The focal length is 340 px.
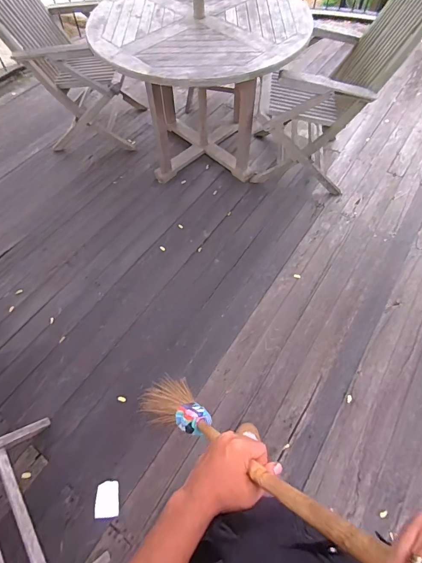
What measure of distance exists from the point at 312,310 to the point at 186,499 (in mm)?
1241

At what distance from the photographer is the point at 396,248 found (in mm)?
1756

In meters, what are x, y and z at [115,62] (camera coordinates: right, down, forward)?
(-0.373, -0.855, 1.240)

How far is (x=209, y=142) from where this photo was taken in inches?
80.13

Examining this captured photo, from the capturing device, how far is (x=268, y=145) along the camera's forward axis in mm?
2086

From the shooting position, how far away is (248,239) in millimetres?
1772

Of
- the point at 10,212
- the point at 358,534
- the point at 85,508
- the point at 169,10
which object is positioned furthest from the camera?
the point at 10,212

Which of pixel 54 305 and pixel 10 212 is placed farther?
pixel 10 212

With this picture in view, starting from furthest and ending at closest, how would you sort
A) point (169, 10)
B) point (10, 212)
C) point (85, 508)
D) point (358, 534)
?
point (10, 212)
point (169, 10)
point (85, 508)
point (358, 534)

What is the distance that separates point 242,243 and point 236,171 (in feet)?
1.626

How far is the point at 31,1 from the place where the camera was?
65.54 inches

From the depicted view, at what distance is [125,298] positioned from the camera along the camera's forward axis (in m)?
1.650

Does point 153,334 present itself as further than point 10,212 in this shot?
No

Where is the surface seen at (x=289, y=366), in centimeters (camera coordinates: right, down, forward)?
(32.2, 33.9, 145.4)

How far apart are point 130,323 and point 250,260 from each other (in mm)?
656

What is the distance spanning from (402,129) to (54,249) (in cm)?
232.2

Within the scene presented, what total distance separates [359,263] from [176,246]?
3.058 feet

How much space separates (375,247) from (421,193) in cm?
54.4

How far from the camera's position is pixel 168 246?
1.770 meters

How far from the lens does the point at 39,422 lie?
1.358m

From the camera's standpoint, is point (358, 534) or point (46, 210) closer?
point (358, 534)

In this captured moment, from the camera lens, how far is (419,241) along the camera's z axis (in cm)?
178.5

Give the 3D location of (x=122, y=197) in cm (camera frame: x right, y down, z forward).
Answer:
(-52.3, -50.3, 196.7)
